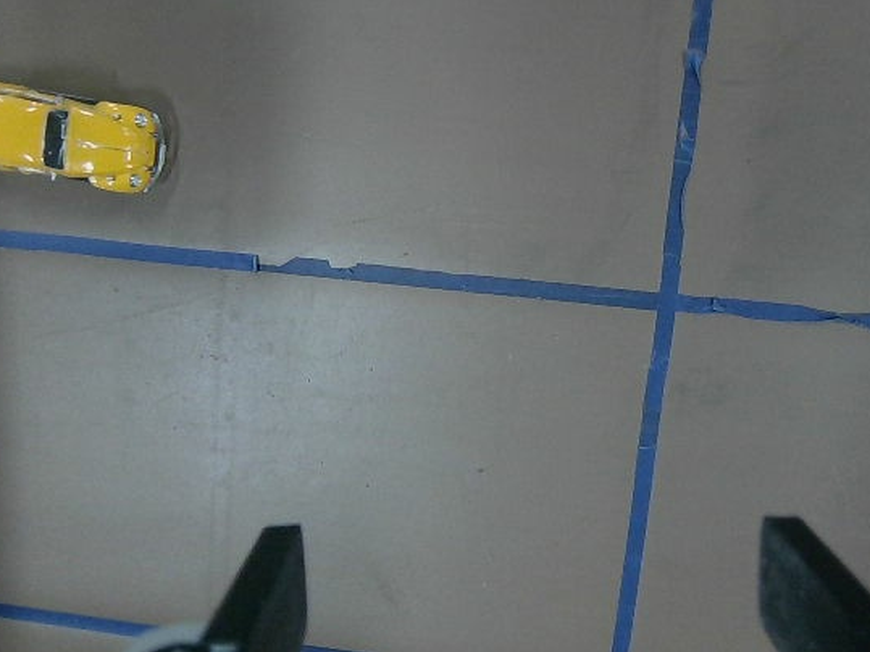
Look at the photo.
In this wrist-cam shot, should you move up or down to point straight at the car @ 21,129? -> up
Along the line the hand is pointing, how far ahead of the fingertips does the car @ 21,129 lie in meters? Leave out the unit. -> 0.222
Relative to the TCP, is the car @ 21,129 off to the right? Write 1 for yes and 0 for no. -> 0
